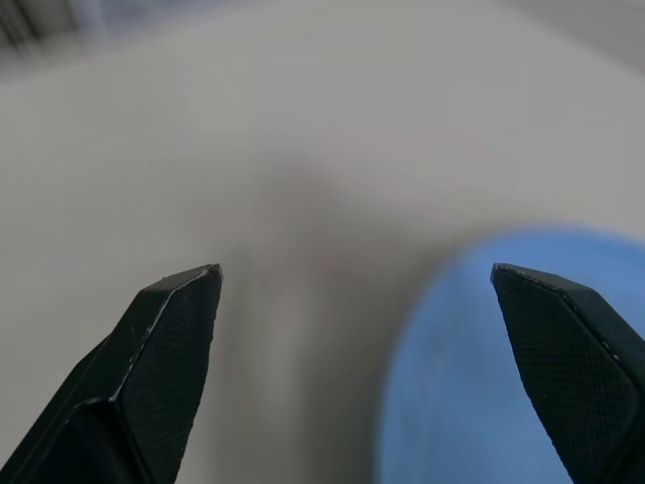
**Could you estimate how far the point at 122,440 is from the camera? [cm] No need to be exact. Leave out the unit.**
6

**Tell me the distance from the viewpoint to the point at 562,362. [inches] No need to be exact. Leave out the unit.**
3

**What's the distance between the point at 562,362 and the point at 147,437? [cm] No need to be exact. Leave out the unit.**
7

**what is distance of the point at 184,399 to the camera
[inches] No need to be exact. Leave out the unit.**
3

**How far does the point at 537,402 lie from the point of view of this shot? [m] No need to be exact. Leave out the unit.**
0.08

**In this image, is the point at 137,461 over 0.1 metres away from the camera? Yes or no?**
No

